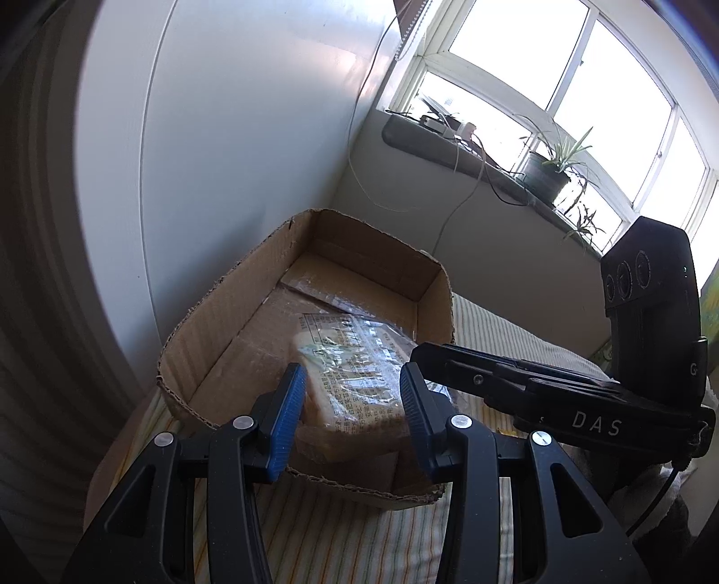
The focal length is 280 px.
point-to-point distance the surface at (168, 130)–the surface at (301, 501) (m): 0.221
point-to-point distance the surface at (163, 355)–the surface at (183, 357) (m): 0.023
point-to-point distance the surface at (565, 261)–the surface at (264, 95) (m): 0.859
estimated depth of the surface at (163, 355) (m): 0.114
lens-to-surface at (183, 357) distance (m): 0.136
